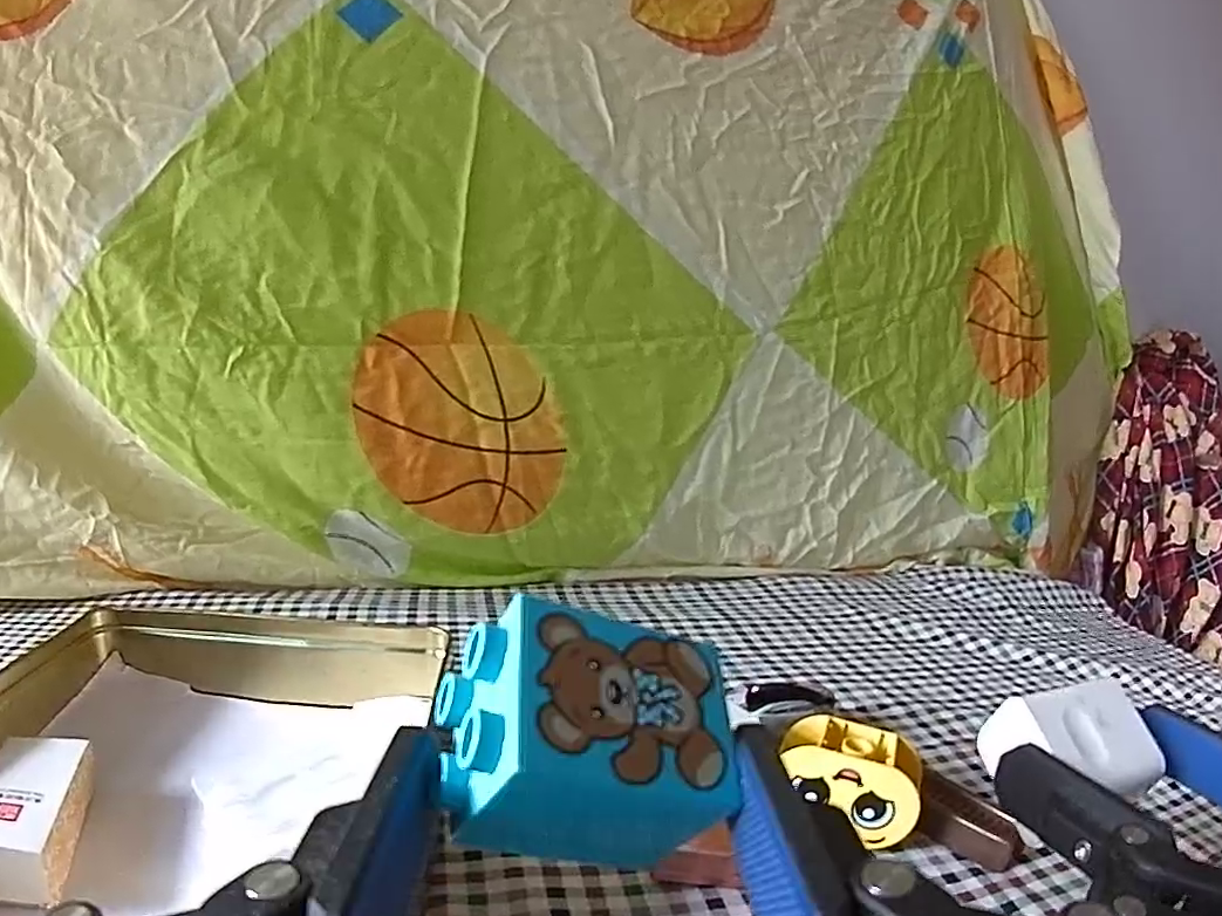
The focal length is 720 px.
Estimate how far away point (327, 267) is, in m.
0.431
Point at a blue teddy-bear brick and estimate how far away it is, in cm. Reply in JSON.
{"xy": [589, 730], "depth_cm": 9.9}
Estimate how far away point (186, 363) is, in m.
0.422
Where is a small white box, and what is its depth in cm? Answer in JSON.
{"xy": [1091, 724], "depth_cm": 14.7}
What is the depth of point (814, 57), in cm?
48.9
